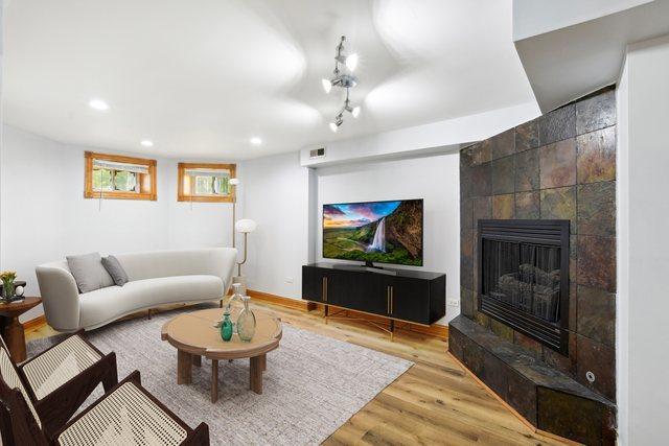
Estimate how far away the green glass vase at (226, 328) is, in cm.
241.2
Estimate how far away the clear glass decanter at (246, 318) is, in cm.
241.4
